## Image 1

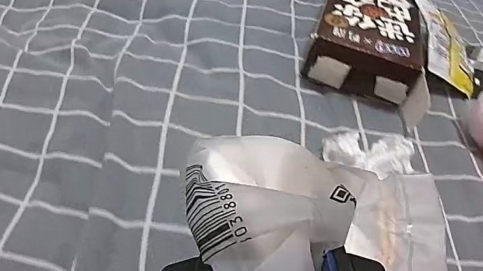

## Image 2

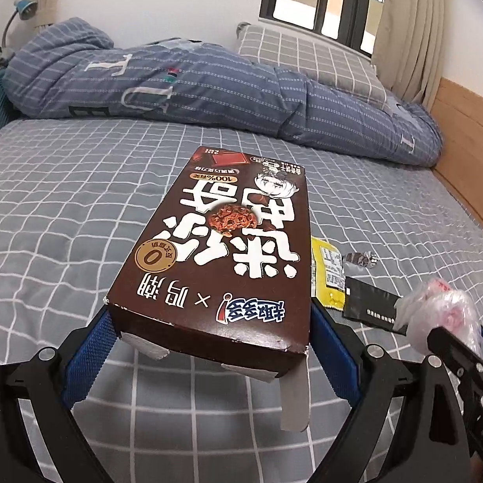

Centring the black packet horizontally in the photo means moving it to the left.
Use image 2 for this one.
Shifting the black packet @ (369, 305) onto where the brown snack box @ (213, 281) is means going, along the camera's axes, 19.7 centimetres to the left, 6.3 centimetres up and 13.7 centimetres back.
